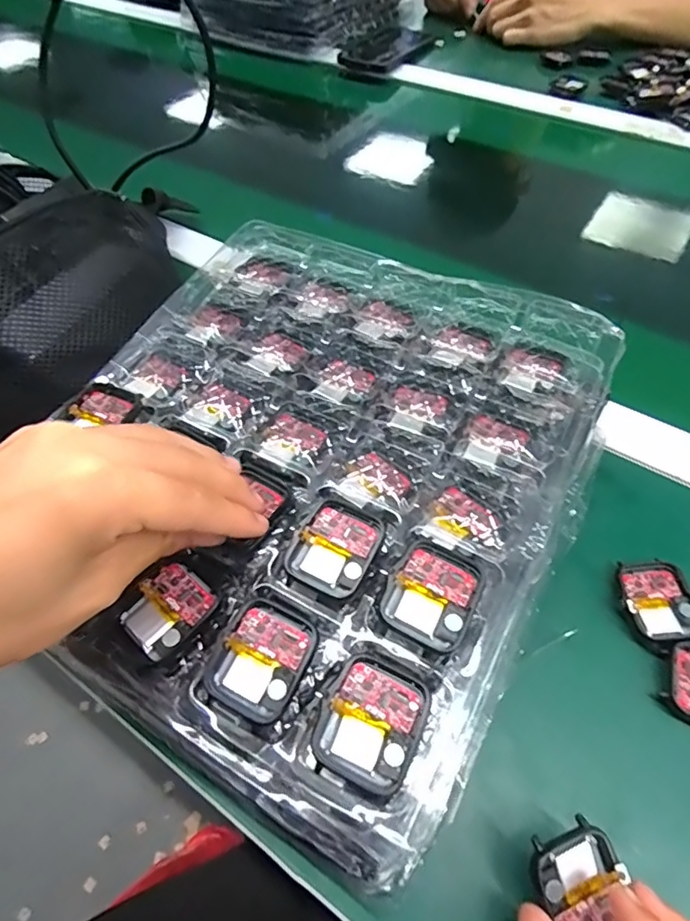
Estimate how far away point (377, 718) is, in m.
0.20
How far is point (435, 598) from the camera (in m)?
0.23
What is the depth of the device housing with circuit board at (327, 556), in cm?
24.4
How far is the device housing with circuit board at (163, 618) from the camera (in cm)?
23.2
